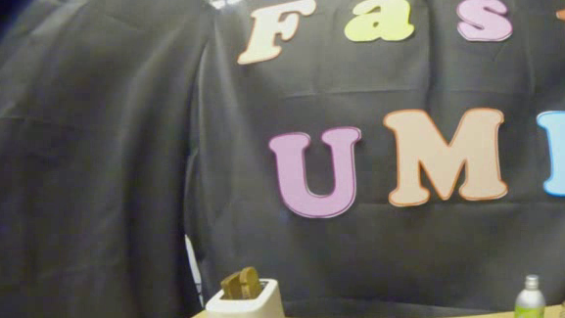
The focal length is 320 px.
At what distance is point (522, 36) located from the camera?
821 mm

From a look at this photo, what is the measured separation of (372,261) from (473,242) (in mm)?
321

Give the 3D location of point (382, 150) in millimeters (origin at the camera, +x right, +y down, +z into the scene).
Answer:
(302, -33, 952)

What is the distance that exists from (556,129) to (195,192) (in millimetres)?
1318

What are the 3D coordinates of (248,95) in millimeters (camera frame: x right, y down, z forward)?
(-149, -278, 1232)

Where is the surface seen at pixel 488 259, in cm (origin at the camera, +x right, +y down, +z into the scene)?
(58.2, 33.0, 74.0)

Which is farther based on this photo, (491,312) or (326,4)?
(326,4)

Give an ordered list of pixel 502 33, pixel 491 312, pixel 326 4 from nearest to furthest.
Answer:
pixel 491 312 < pixel 502 33 < pixel 326 4

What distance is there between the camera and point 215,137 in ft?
4.12

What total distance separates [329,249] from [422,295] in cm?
34.1

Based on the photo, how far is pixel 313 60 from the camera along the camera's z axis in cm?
113.5

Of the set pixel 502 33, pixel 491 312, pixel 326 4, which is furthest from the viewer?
pixel 326 4

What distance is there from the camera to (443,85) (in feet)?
2.97

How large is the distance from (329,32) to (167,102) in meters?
0.69

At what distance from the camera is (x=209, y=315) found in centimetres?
58.6

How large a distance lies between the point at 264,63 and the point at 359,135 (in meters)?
0.54

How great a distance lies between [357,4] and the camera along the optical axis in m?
1.12

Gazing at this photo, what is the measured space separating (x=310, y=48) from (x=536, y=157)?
896mm

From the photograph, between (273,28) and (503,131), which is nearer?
(503,131)

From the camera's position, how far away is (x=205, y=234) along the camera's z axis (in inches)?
48.24

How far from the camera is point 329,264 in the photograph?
974 millimetres

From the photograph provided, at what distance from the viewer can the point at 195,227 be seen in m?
1.26
